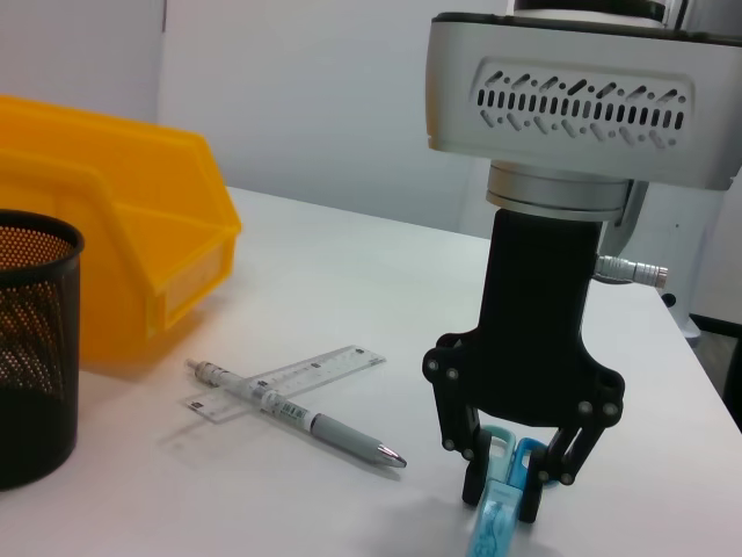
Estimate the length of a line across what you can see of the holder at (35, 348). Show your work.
Real size ≈ 12.2 cm
Edge pixels: (42, 215), (42, 477)
Size in pixels = 477 - 215 = 262 px
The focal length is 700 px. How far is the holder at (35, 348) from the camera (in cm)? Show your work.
Depth = focal length × real size / size in pixels = 700 × 12.2 / 262 = 32.6 cm
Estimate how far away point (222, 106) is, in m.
0.879
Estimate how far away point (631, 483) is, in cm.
39.5
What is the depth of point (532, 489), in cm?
33.8
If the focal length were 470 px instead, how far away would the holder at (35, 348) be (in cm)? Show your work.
Depth = focal length × real size / size in pixels = 470 × 12.2 / 262 = 21.9 cm
